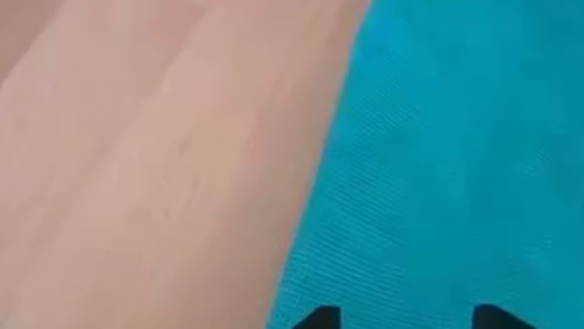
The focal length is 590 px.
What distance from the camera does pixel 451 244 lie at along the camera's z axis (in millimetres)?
189

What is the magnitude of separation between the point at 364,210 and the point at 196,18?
101mm

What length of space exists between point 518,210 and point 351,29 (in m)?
0.094

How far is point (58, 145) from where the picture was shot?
22.0 centimetres

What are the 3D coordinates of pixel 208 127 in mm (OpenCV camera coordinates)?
(-29, -13, 221)

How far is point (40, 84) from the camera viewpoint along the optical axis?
0.227m

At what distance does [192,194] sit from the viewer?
21.4 centimetres

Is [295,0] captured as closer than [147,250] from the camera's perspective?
No

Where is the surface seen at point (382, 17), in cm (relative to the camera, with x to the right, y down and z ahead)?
(3.4, -5.3, 22.0)

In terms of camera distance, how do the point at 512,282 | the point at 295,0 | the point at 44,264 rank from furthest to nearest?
1. the point at 295,0
2. the point at 44,264
3. the point at 512,282

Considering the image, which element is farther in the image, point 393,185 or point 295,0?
point 295,0

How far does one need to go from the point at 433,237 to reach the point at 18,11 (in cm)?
17.4

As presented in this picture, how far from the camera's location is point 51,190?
0.705 ft

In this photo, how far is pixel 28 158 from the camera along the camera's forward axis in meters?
0.218

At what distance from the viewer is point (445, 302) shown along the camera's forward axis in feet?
0.594

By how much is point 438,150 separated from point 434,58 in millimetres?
36

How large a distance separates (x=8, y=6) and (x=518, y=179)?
7.78 inches

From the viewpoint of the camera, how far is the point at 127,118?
222mm

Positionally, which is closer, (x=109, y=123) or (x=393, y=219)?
(x=393, y=219)

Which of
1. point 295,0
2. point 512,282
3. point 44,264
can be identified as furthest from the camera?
point 295,0

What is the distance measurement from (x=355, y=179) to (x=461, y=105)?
0.159 ft

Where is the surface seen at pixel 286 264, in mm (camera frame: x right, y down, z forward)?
(-1, 33, 188)

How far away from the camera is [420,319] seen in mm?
178
